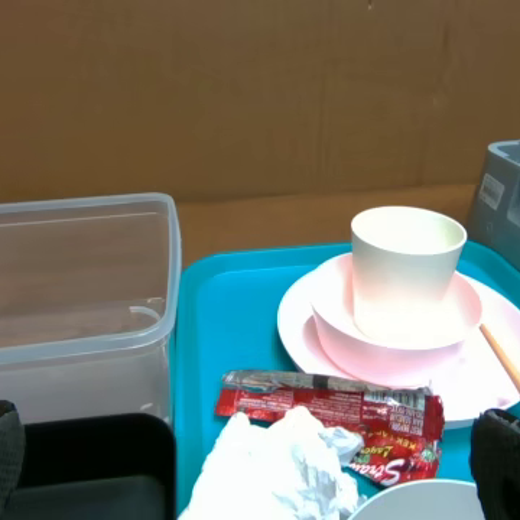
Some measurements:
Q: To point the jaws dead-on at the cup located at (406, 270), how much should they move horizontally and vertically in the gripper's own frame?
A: The alignment correction needed for the cup located at (406, 270) in gripper coordinates is 10.1 cm right and 6.6 cm down.
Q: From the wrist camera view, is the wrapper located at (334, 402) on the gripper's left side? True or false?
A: false
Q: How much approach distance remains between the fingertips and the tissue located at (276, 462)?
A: 8.9 cm or so.
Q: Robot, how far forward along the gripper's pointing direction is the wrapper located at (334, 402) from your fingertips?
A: Looks like 13.7 cm.
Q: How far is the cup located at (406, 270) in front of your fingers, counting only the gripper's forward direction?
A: 19.8 cm along the approach axis.
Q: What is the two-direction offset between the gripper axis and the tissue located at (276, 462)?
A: Move the gripper 1.3 cm right and 11.4 cm down.
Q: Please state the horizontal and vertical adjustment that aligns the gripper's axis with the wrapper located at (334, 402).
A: It's 4.9 cm right and 12.0 cm down.
